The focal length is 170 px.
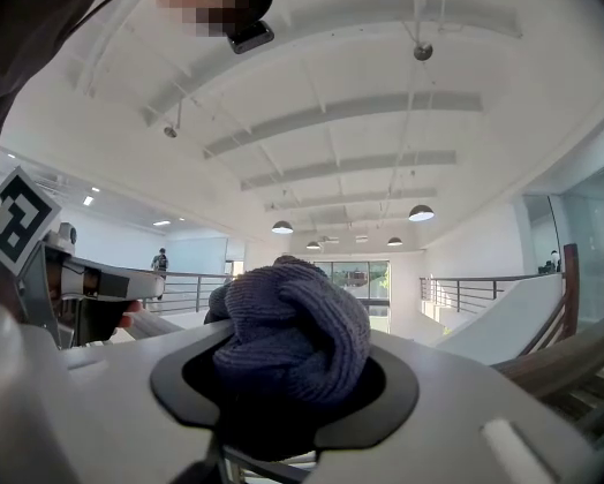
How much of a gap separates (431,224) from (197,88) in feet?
17.273

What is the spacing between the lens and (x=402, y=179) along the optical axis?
324.6 centimetres

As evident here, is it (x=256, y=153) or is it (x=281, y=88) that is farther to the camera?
(x=256, y=153)

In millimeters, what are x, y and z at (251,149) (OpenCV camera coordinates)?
(-838, -1592, 2686)

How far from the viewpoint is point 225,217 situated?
3.420m

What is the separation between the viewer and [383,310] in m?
5.449

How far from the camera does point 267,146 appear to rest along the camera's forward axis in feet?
8.761

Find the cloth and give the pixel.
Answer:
(294,335)

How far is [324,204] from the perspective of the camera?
13.868ft

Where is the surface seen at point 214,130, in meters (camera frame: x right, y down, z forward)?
(-1.312, -1.723, 2.211)

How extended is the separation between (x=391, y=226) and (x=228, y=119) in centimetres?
520.2

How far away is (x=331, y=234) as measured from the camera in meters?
5.842

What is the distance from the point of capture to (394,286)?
5.310m

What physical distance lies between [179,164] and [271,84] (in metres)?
1.904

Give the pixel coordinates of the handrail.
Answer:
[588,354]

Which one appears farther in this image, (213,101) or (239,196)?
(239,196)

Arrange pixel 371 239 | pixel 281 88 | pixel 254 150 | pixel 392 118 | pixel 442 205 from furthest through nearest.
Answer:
pixel 371 239
pixel 442 205
pixel 254 150
pixel 392 118
pixel 281 88

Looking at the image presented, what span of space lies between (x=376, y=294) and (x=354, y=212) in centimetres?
289.8

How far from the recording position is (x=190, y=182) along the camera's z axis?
2.581m
